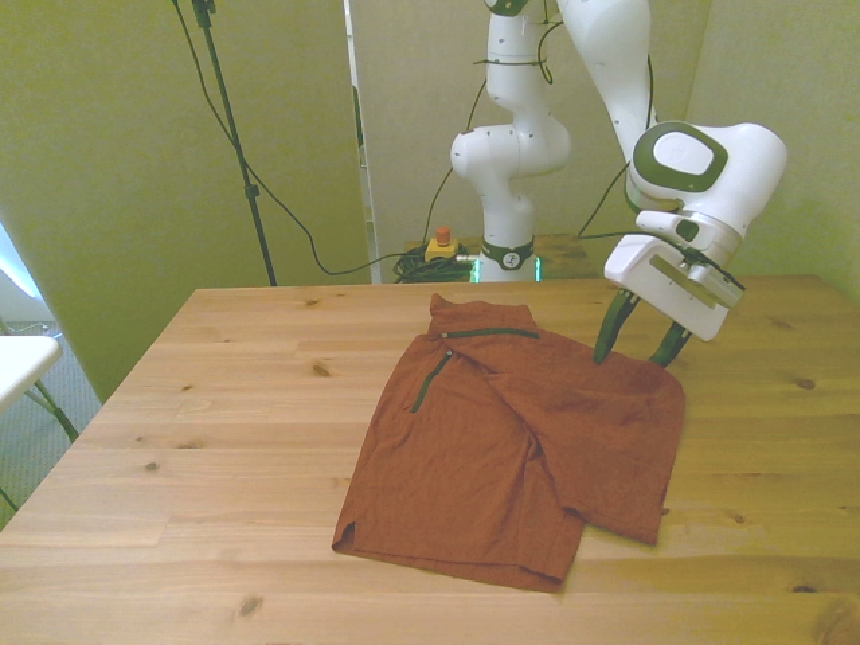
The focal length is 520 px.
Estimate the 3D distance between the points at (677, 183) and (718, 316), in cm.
19.0
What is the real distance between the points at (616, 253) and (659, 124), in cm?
17.6
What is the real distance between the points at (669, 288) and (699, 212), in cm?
9.9
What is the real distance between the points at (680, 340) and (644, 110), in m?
0.345
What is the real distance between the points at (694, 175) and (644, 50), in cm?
22.4
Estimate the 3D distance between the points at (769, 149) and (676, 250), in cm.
15.9
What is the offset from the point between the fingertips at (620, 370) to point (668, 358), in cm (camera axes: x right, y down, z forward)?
6.7, -1.6, 0.5
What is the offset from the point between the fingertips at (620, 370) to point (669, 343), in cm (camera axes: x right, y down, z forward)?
6.7, -3.6, 0.1
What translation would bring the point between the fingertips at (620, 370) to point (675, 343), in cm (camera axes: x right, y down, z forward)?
7.4, -3.6, 0.1
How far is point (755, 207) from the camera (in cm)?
63.8
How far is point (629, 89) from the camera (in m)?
0.770
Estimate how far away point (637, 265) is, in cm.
63.8
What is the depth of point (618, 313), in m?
0.664
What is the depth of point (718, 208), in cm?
63.8
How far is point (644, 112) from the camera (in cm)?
77.4
